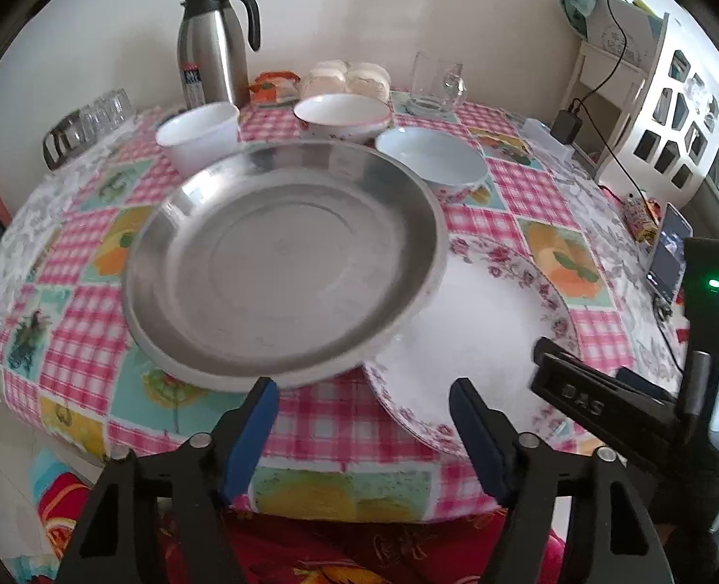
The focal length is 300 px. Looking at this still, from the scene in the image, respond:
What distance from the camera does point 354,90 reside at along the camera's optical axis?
0.398 m

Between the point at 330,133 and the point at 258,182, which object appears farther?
the point at 330,133

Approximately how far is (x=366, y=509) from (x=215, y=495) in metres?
0.135

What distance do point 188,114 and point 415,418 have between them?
0.449 m

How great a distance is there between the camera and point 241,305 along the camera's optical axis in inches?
7.48

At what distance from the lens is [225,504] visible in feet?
0.176

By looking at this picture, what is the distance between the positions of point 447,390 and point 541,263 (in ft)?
0.601

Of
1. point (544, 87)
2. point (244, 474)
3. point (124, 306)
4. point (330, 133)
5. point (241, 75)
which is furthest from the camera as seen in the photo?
point (544, 87)

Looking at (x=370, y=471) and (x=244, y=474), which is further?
(x=370, y=471)

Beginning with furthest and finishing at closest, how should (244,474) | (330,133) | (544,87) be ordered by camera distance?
(544,87)
(330,133)
(244,474)

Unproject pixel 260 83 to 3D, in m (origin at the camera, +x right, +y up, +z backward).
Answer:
(-0.180, 0.386, -0.418)

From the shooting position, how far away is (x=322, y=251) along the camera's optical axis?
216mm

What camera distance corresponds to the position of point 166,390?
0.555 ft

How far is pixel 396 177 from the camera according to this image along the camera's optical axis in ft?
0.737

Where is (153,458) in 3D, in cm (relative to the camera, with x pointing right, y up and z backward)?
(-5.9, -4.7, -5.8)

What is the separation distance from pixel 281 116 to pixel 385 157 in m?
0.284

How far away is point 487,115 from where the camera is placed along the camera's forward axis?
492mm

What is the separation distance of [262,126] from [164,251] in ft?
0.956

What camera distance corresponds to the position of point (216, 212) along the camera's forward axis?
23.3 centimetres

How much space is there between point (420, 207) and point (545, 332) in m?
0.148

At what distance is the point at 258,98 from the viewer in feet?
1.336

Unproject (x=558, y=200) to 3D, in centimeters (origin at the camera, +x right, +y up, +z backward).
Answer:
(28.8, 13.7, -34.3)
